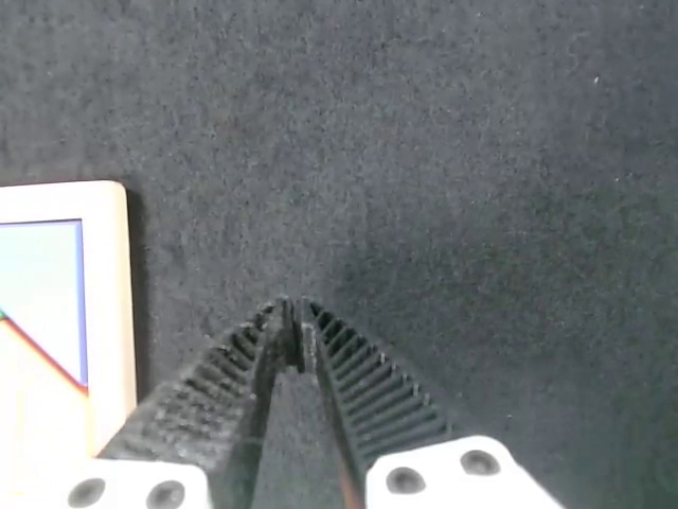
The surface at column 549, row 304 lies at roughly 15cm from the camera.
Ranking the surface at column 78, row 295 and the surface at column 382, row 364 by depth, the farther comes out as the surface at column 78, row 295.
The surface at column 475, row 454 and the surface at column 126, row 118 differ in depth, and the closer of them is the surface at column 475, row 454.
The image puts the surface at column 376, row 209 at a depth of 15cm.
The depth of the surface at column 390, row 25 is 15cm.
